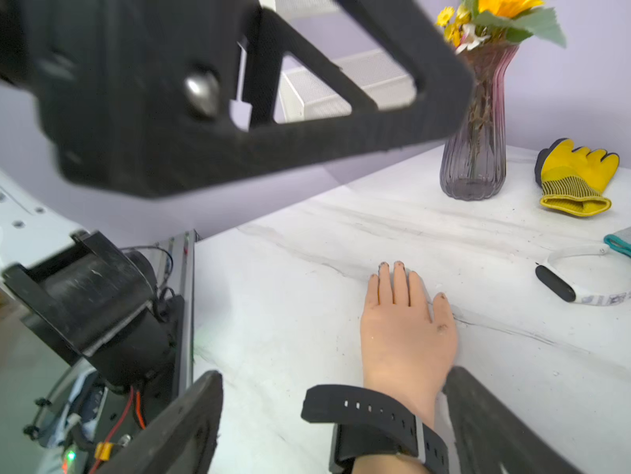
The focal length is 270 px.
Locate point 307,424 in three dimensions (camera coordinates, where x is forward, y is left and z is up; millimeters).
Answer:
(229, 6, -149)

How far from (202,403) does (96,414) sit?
29.5cm

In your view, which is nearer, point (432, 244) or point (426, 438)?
point (426, 438)

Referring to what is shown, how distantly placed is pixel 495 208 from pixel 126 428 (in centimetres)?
52.9

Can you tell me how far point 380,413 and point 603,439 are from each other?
17.0 cm

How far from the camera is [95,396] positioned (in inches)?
11.90

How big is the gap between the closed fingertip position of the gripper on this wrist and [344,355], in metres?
0.19

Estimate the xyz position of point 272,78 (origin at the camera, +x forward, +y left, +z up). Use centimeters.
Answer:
(14.8, 2.4, 8.2)

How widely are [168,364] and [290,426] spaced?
0.16 m

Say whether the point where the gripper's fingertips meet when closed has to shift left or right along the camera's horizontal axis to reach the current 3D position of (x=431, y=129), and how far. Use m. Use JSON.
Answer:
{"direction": "right", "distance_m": 0.024}

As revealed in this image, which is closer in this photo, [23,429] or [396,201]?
[23,429]

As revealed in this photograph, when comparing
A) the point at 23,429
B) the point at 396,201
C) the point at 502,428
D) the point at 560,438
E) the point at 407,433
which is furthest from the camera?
the point at 396,201

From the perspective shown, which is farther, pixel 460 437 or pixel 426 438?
pixel 426 438

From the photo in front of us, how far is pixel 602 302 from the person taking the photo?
242mm

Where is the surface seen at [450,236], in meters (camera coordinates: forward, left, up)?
(0.380, -0.200, 0.001)

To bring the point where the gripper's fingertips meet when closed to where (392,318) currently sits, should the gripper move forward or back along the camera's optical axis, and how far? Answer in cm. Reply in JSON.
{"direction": "forward", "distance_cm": 15.2}

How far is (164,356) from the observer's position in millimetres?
303

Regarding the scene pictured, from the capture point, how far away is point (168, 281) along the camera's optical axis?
45.5cm

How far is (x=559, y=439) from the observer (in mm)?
180

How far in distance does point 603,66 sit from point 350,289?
561 millimetres

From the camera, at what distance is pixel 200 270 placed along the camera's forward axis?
1.507ft

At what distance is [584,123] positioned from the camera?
1.528ft

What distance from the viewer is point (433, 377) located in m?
0.20

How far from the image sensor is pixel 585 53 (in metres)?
0.43

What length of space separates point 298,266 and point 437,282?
0.645 ft

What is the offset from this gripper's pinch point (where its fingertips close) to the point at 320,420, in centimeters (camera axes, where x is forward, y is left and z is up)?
(4.4, 0.3, -4.0)

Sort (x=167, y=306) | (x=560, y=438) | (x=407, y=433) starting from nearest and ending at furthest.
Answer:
(x=407, y=433) < (x=560, y=438) < (x=167, y=306)
